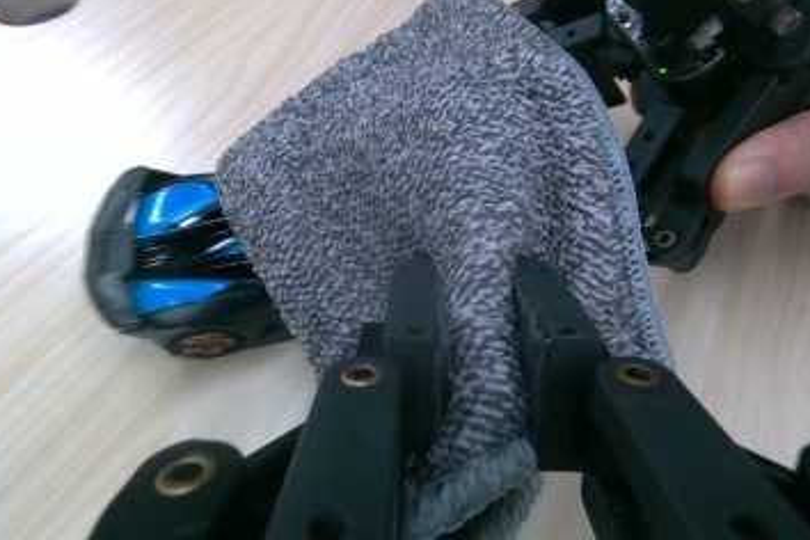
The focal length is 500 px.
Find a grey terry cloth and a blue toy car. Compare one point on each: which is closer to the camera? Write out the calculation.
Grey terry cloth: at (442, 154), depth ≈ 10.0 cm
Blue toy car: at (177, 289), depth ≈ 16.1 cm
Compare the depths: 10.0 < 16.1
Closer to the camera: grey terry cloth
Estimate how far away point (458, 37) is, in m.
0.115
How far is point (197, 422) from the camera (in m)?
0.165
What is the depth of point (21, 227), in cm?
20.8
